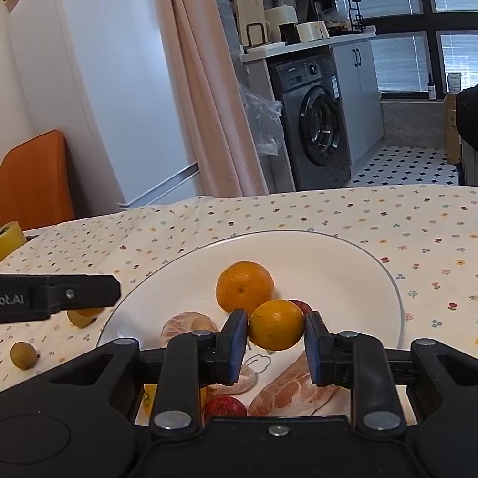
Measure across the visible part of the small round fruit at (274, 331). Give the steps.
Real size ~ 2.0 cm
Edge pixels: (272, 350), (280, 299)
Size in pixels = sqrt((280 - 272)**2 + (350 - 299)**2) = 52 px
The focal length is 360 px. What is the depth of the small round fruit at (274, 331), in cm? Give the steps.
Depth = focal length * real size / size in pixels = 360 * 2.0 / 52 = 13.8 cm
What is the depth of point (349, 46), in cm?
200.1
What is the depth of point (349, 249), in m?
0.257
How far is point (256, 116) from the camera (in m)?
1.404
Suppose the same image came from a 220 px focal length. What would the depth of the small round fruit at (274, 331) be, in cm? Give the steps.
Depth = focal length * real size / size in pixels = 220 * 2.0 / 52 = 8.5 cm
